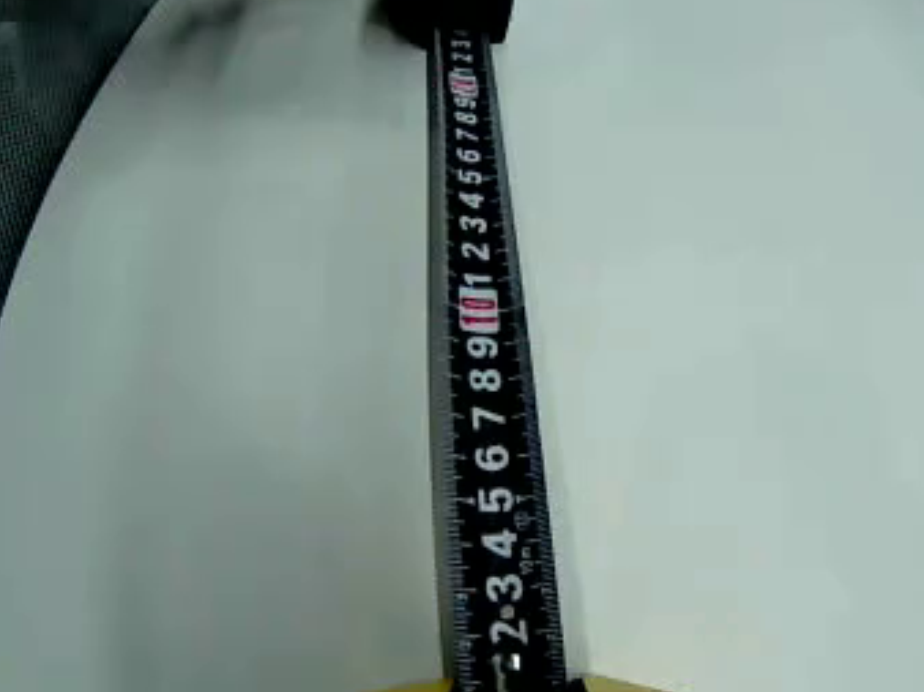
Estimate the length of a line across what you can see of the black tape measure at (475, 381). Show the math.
True span ≈ 2.4 cm
Edge pixels: (434, 386), (532, 376)
Span in pixels = √((532 − 434)² + (386 − 376)²) = 99 px
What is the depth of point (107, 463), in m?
0.147
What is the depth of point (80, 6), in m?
0.215
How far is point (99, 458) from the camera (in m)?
0.147
